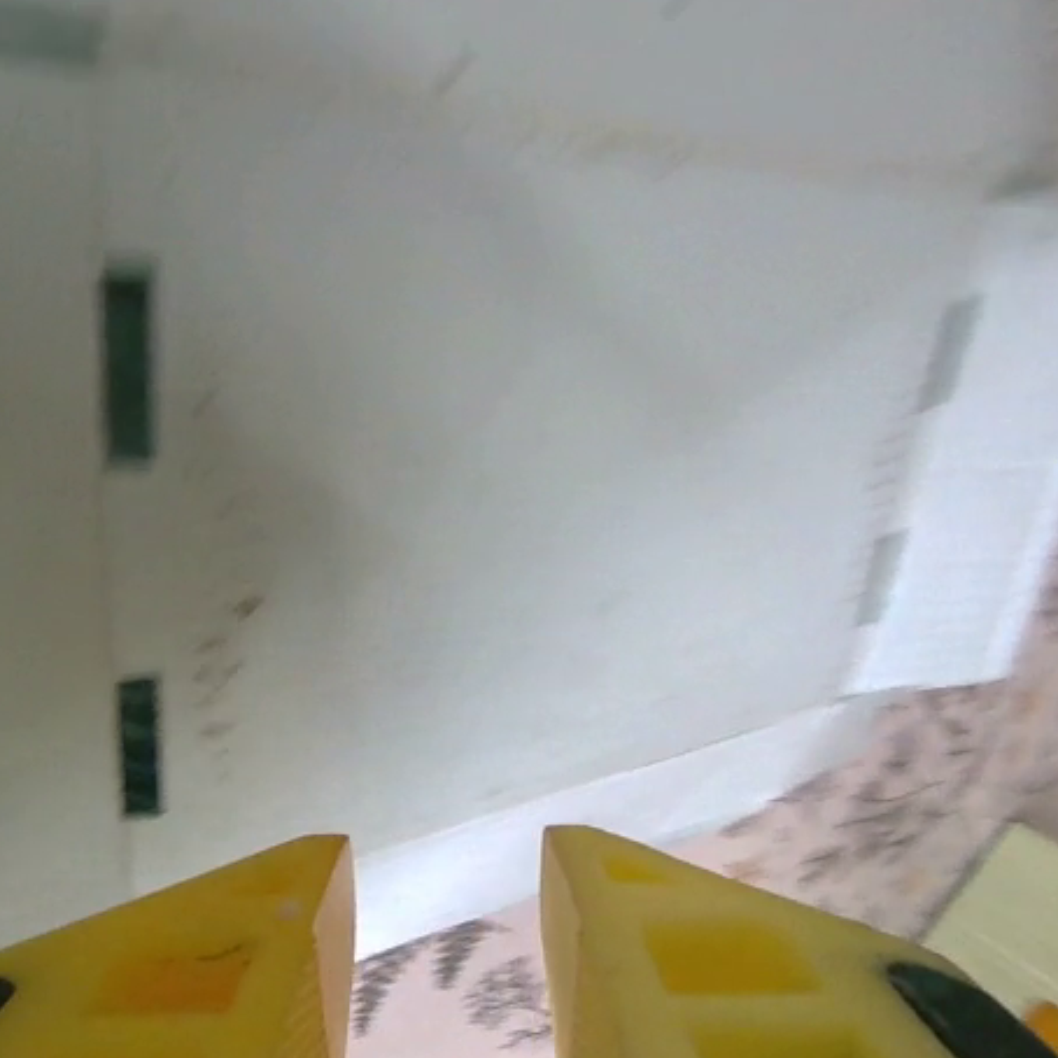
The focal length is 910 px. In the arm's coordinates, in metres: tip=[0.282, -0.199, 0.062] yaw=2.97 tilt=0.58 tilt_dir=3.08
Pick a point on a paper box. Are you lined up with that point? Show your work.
Paper box: at (495, 450)
Spot straight below the gripper: (256, 668)
Error right in the picture ≈ 0.042 m
Error up in the picture ≈ 0.027 m
Picture right, in the arm's axes = (cos(yaw), sin(yaw)) = (cos(2.97), sin(2.97)) = (-0.985, 0.171)
Picture up, in the arm's axes = (-sin(yaw), cos(yaw)) = (-0.171, -0.985)
Move = error right × picture right + error up × picture up = 0.042 × (-0.985, 0.171) + 0.027 × (-0.171, -0.985) = (-0.046, -0.019) m
Goal = tip + move = (0.282, -0.199) + (-0.046, -0.019) = (0.236, -0.218) m
Distance to move = √((-0.046)² + (-0.019)²) = 0.050 m
Lined up (within 0.02 m)? 0.050 ≥ 0.02, so no
